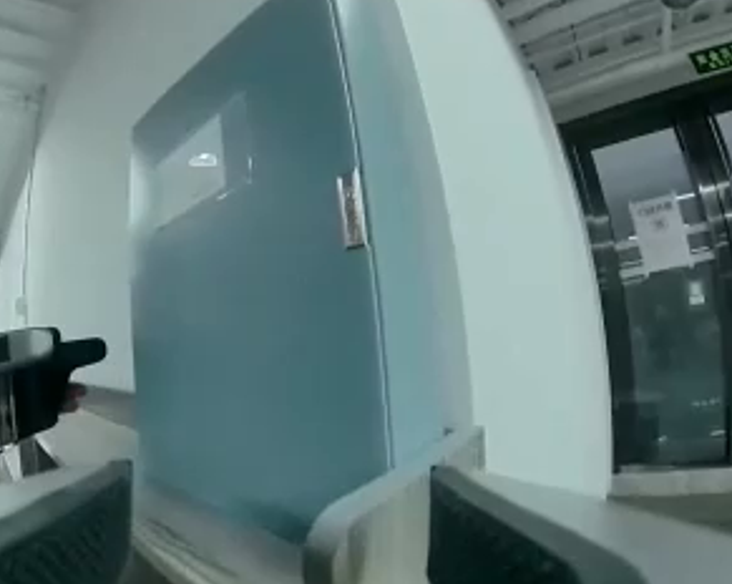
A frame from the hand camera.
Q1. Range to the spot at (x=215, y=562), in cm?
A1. 16.0 centimeters.

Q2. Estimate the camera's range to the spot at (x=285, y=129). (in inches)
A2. 7.6 inches.

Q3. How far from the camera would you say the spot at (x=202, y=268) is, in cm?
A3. 22.8 centimeters.

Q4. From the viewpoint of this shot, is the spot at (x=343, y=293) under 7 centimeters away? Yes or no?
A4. No.

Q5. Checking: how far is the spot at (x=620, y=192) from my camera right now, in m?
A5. 2.511 meters.

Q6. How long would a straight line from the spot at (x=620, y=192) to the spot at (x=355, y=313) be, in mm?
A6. 3039 millimeters.

